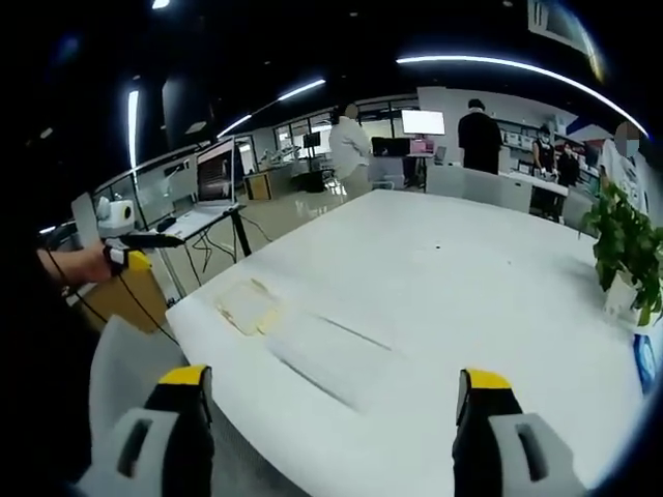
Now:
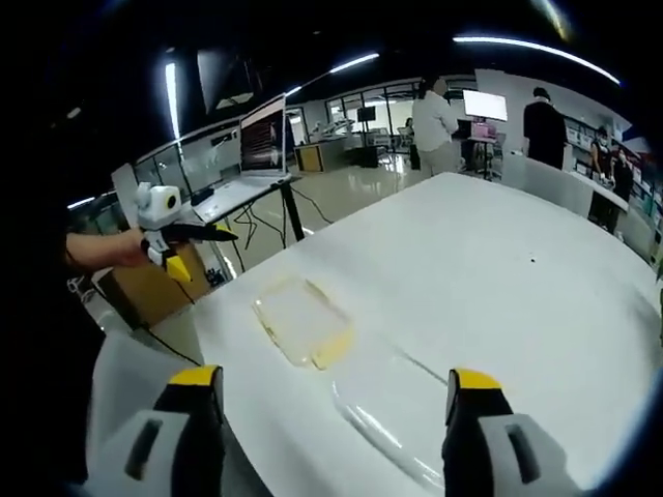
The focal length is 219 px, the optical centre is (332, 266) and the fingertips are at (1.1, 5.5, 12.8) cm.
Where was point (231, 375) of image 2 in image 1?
[202, 350]
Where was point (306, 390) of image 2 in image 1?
[254, 348]
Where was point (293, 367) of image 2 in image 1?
[245, 336]
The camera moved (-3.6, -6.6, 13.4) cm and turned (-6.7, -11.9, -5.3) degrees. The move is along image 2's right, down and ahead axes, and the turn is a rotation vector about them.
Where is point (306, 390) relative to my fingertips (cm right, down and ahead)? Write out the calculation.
Same point in image 1: (254, 348)
Lens distortion: too large to triangulate
Depth by eye ≈ 23.9 cm
Right of the camera ≈ -3.3 cm
Down from the camera ≈ 15.4 cm
Offset = (right, down, depth) - fingertips = (-3.3, 15.4, 23.9) - (1.1, 5.5, 12.8) = (-4.4, 9.9, 11.1) cm
Is that point where the fingertips would close? no
